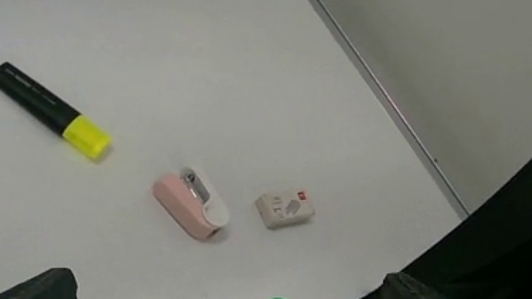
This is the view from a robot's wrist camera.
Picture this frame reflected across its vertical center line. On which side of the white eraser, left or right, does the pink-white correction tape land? right
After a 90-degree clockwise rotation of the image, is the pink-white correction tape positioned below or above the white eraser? above
